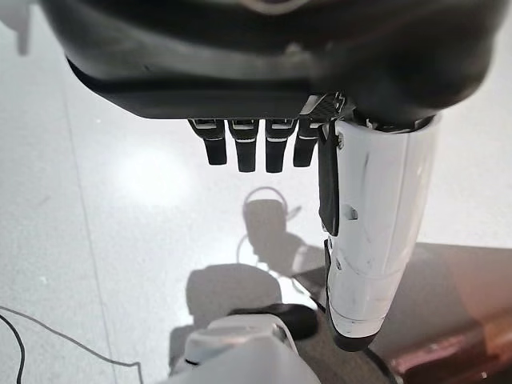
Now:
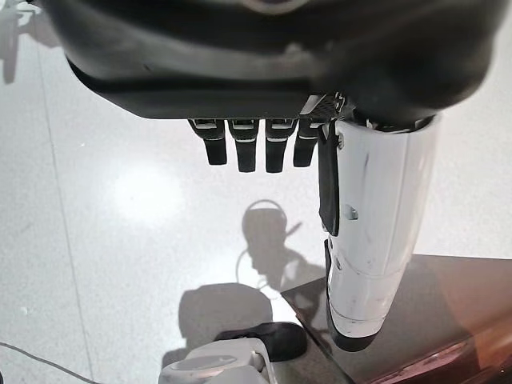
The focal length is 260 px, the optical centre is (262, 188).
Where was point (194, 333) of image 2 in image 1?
[206, 309]
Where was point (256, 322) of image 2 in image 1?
[266, 302]
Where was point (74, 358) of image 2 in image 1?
[92, 327]
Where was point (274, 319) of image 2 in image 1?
[283, 301]
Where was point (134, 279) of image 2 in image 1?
[149, 255]
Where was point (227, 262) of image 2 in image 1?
[237, 244]
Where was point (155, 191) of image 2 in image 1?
[171, 170]
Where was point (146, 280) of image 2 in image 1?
[161, 256]
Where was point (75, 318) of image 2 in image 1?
[93, 289]
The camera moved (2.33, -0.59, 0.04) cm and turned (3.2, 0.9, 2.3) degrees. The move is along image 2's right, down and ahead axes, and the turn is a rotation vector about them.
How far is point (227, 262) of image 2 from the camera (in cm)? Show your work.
Match in image 1: (237, 244)
Lens distortion: small
Without the rotation = (237, 244) rotated by (-3.2, -0.9, -2.3) degrees = (235, 261)
Disparity in x = 235 − 227 = 8 px, too small to triangulate
Estimated depth ≈ 54.6 cm
